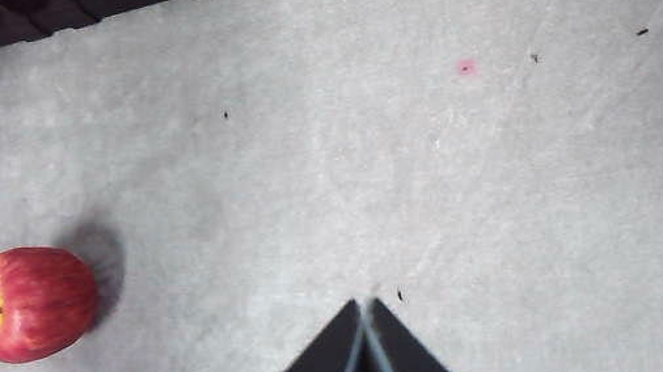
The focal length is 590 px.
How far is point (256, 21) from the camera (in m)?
0.386
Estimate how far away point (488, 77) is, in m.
0.326
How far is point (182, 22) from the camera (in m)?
0.408
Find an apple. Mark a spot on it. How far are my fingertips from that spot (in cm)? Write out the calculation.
Where the fingertips would meet: pixel (366, 313), depth: about 13.4 cm
Apple: pixel (29, 296), depth: about 35.8 cm
Forward = object depth - fingertip depth = 35.8 - 13.4 = 22.4 cm
Right of the fingertips: about -20.3 cm
Down from the fingertips: about 3.3 cm
Distance = sqrt(forward^2 + right^2 + down^2) = sqrt(22.4^2 + (-20.3)^2 + 3.3^2) = 30.4 cm
